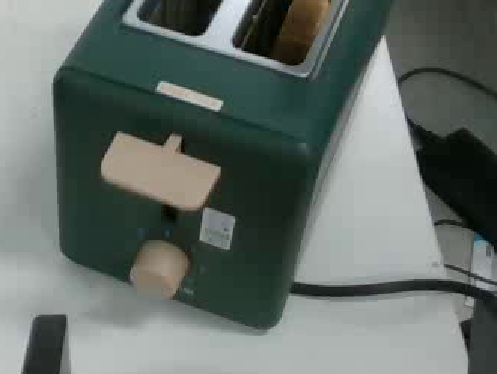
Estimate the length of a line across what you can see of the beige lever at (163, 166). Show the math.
True size: about 5.0 cm
Endpoints: (110, 147), (215, 185)
Size in the image = sqrt((215 - 110)^2 + (185 - 147)^2) = 112 px
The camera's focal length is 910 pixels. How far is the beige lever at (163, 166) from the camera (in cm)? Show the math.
Distance from the camera = focal length * true size / size in the image = 910 * 5.0 / 112 = 40.6 cm
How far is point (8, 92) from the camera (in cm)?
62.6
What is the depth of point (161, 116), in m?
0.403
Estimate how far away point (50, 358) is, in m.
0.160
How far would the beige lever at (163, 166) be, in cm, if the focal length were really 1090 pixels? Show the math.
Distance from the camera = focal length * true size / size in the image = 1090 * 5.0 / 112 = 48.7 cm
